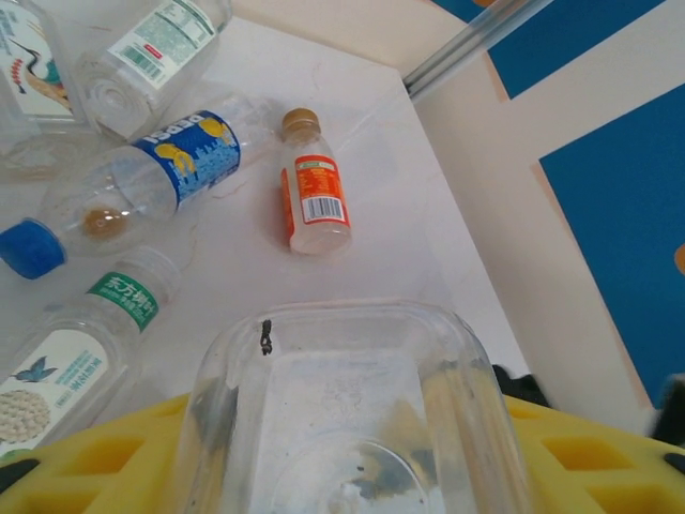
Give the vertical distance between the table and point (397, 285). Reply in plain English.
It's 0.0cm up.
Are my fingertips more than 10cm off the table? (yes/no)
yes
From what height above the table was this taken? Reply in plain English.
It's 30.0cm up.
